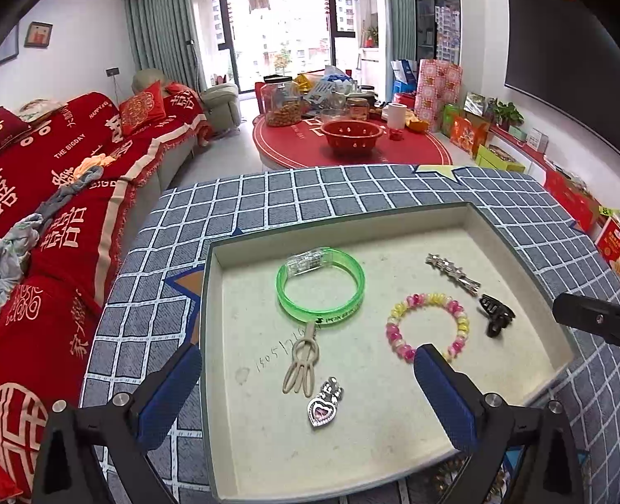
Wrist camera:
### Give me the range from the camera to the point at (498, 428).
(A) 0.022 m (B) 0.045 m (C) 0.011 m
B

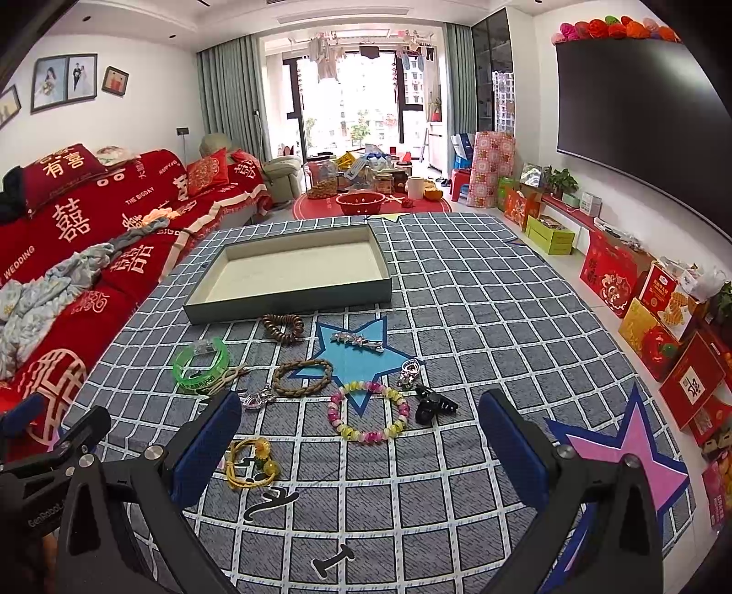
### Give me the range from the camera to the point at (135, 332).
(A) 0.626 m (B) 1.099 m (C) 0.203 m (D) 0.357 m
D

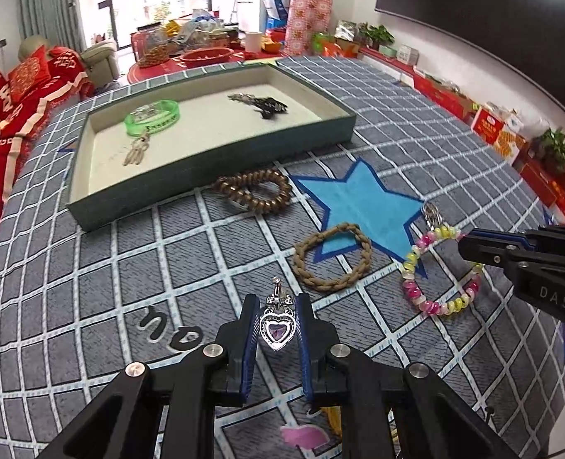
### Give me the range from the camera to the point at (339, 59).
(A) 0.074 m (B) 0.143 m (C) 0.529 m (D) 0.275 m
C

